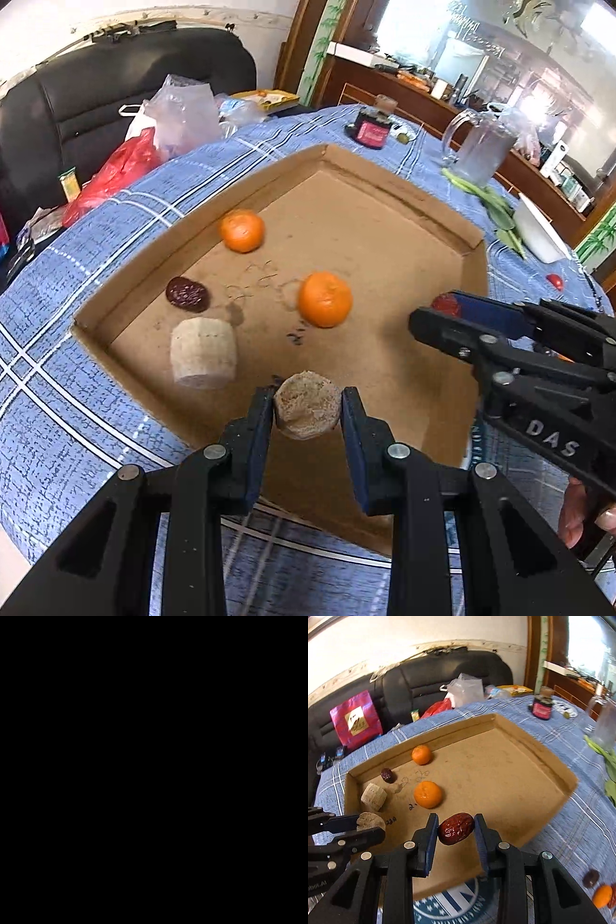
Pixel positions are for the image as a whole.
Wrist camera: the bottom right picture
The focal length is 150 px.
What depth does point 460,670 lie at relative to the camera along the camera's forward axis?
905 mm

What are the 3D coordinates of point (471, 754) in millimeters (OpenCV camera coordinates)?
(15, -26, 244)

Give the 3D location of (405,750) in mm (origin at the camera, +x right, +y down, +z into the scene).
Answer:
(-94, -33, 226)

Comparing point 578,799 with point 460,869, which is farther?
point 578,799

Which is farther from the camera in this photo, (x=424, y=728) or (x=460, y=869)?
(x=424, y=728)

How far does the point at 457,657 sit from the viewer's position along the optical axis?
85.9cm

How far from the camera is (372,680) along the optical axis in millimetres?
705

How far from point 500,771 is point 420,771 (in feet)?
0.409

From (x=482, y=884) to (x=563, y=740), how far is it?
0.331m

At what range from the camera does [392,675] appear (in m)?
0.769

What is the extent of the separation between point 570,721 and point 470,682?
0.545m

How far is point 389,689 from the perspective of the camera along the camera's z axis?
0.804 meters

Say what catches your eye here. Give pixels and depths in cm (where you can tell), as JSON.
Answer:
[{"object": "wrinkled red date", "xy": [456, 828], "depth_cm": 10.4}, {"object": "blue tablecloth", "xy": [582, 829]}]

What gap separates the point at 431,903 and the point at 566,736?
0.418m

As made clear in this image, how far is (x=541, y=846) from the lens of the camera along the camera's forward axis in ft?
0.469

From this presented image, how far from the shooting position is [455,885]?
95 mm

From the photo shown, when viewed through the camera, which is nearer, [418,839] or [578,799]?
[418,839]

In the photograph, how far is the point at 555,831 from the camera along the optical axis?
0.506ft
